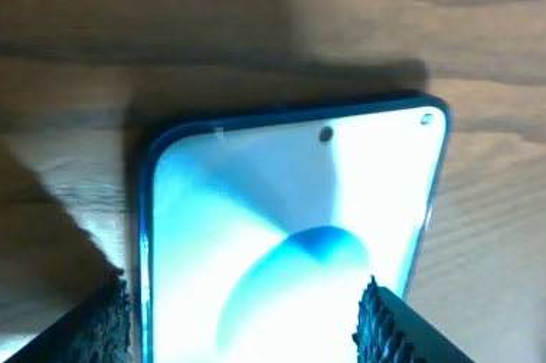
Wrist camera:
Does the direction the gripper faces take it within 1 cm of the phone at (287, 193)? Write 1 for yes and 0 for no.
0
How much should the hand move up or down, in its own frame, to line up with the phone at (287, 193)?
2.2 cm up
